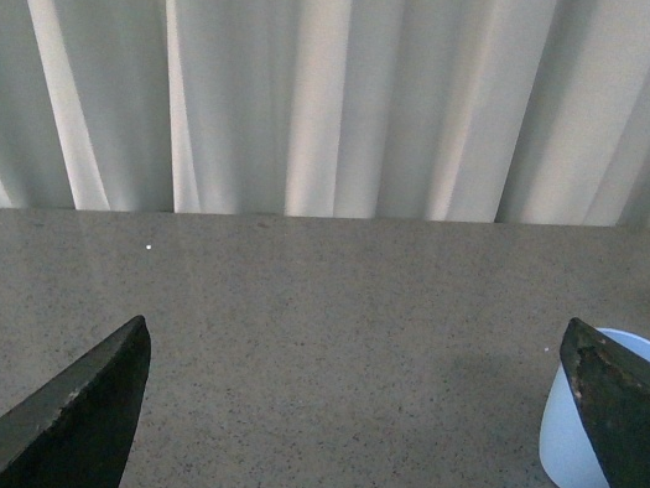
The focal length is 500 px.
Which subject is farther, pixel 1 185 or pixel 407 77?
pixel 1 185

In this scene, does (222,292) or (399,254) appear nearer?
(222,292)

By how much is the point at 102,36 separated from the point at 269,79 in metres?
0.19

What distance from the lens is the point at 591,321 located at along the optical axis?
1.701 ft

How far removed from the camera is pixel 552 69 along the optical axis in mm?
571

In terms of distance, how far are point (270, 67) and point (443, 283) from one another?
1.046 ft

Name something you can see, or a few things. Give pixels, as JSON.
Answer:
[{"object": "blue cup", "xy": [566, 444]}]

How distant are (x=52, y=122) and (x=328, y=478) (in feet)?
1.74

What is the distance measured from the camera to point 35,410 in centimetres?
7.0

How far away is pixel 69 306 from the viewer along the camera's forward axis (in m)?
0.49

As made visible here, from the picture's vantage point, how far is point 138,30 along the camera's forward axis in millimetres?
541

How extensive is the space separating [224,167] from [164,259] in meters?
0.14

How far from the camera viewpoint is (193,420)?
1.278 ft

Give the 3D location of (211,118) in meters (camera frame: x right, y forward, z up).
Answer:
(-0.133, 0.570, 0.147)

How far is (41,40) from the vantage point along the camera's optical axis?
1.659 ft

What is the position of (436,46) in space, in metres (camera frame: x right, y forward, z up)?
(0.127, 0.560, 0.225)

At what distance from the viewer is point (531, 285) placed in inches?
22.18

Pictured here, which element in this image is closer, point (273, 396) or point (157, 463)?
point (157, 463)
